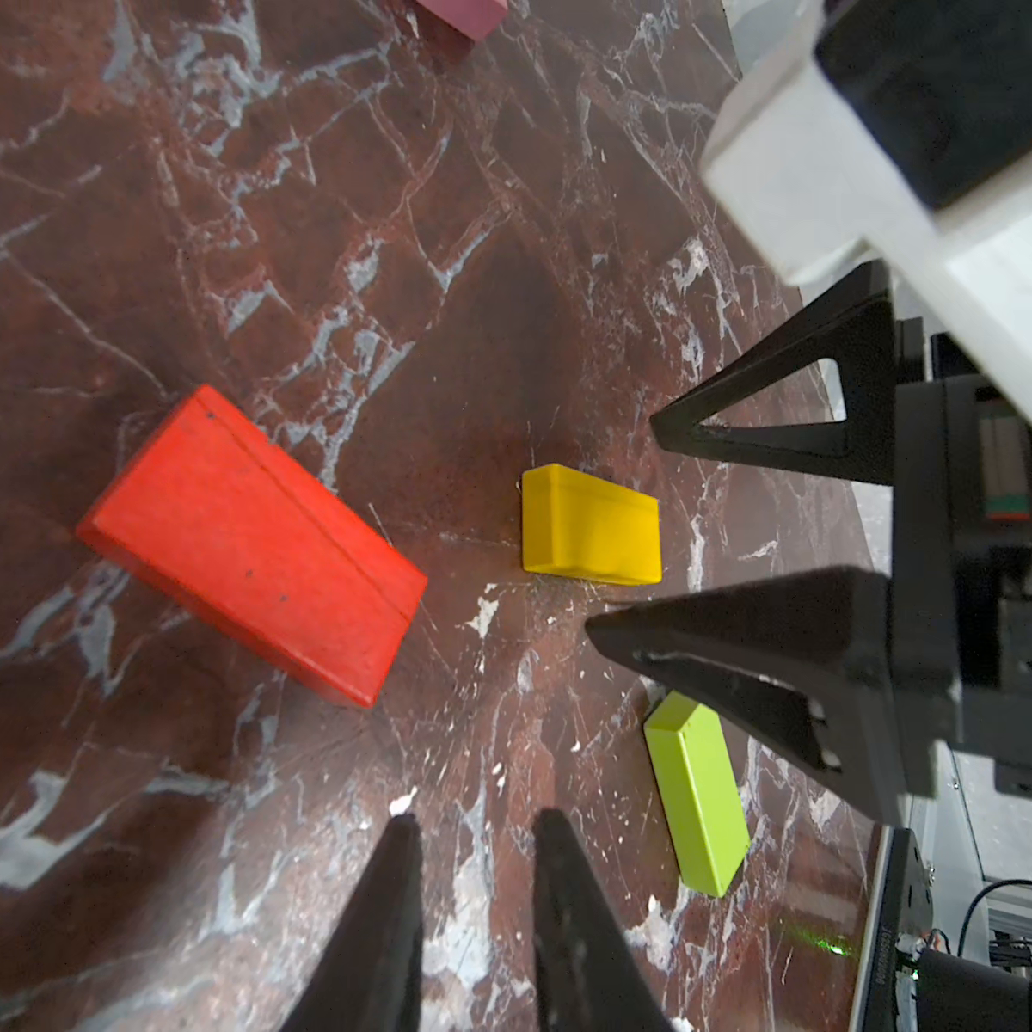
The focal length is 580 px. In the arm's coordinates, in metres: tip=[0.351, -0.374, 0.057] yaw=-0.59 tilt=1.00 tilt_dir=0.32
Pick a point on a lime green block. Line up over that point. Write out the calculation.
Lime green block: pixel (701, 795)
Spot straight below the gripper: (342, 803)
Offset right in the image ≈ 0.136 m
Offset up in the image ≈ -0.012 m
Image right, in the arm's axes = (cos(yaw), sin(yaw)) = (cos(-0.59), sin(-0.59)) = (0.831, -0.556)
Image up, in the arm's axes = (-sin(yaw), cos(yaw)) = (0.556, 0.831)
Move = offset right * image right + offset up * image up = 0.136 * (0.831, -0.556) + (-0.012) * (0.556, 0.831) = (0.106, -0.086) m
Goal = tip + move = (0.351, -0.374) + (0.106, -0.086) = (0.457, -0.460) m
Length of the move = sqrt(0.106^2 + (-0.086)^2) = 0.136 m
Lined up before the move (within 0.02 m)? 0.136 >= 0.02, so no
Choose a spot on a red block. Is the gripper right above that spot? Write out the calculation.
Red block: pixel (252, 546)
Spot straight below the gripper: (342, 803)
Offset right in the image ≈ -0.032 m
Offset up in the image ≈ 0.046 m
Image right, in the arm's axes = (cos(yaw), sin(yaw)) = (cos(-0.59), sin(-0.59)) = (0.831, -0.556)
Image up, in the arm's axes = (-sin(yaw), cos(yaw)) = (0.556, 0.831)
Move = offset right * image right + offset up * image up = -0.032 * (0.831, -0.556) + 0.046 * (0.556, 0.831) = (-0.001, 0.056) m
Goal = tip + move = (0.351, -0.374) + (-0.001, 0.056) = (0.350, -0.318) m
Length of the move = sqrt((-0.001)^2 + 0.056^2) = 0.056 m
Lined up (within 0.02 m)? 0.056 >= 0.02, so no
